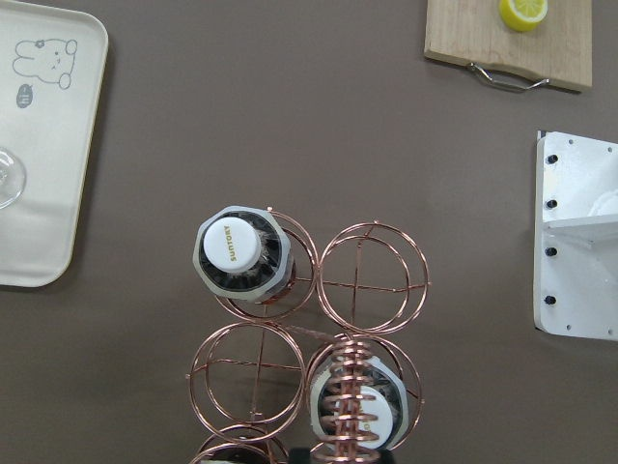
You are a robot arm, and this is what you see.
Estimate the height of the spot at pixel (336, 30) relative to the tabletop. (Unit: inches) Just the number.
0.0
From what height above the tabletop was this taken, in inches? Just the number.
19.9
